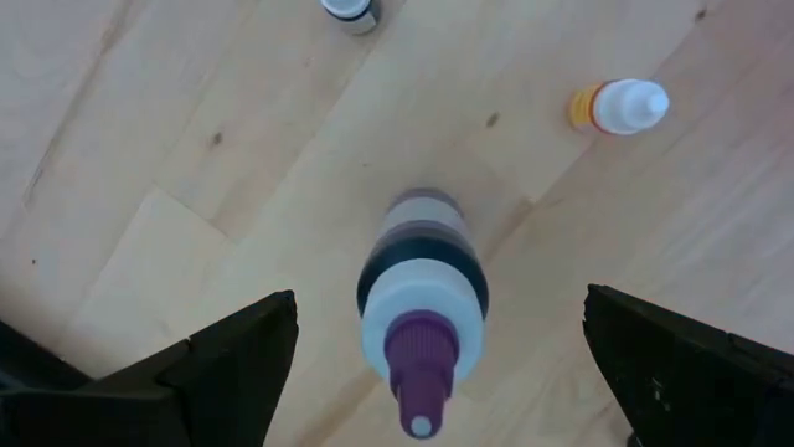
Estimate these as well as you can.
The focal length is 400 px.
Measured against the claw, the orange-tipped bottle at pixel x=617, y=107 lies right.
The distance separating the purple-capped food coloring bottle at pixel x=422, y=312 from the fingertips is 32 millimeters.
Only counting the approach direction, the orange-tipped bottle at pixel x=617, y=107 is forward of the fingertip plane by 33 millimeters.
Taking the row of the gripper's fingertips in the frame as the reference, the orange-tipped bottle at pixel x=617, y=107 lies above it.
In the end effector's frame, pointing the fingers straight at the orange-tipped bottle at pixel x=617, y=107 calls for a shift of 57 millimeters right and 48 millimeters up.
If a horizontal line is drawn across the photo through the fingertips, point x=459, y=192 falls above it.
